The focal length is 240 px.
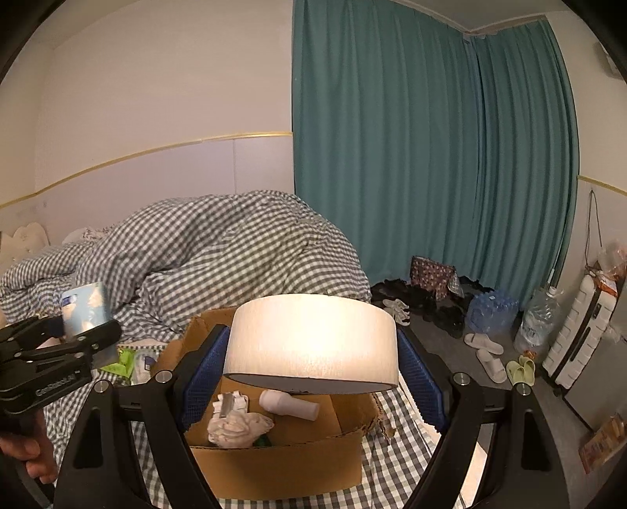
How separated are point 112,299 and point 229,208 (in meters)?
0.411

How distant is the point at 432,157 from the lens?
153.5 cm

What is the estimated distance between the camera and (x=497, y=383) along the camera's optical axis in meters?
0.897

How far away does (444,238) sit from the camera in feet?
5.987

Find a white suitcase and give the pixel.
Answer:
(580,341)

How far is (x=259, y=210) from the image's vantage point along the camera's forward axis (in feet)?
2.057

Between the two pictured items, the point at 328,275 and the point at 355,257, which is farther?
the point at 355,257

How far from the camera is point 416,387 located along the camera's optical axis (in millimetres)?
80

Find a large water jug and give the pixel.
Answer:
(535, 321)

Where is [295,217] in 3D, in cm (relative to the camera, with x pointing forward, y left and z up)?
(66.2, 5.1, 12.6)

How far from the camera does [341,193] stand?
4.885ft

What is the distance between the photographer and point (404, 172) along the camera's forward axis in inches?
60.32

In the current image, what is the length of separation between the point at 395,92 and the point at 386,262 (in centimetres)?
127.6

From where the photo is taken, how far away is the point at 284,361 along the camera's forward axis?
2.88 inches

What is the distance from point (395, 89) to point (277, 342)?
5.906 ft

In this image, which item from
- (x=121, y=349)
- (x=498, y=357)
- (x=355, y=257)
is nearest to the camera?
(x=121, y=349)

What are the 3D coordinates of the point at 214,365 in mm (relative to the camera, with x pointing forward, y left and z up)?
(87, 40, -42)

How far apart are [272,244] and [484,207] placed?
6.390 ft

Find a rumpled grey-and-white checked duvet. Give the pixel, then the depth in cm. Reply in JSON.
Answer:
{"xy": [220, 251], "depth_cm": 55.5}

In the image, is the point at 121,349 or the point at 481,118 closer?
the point at 121,349
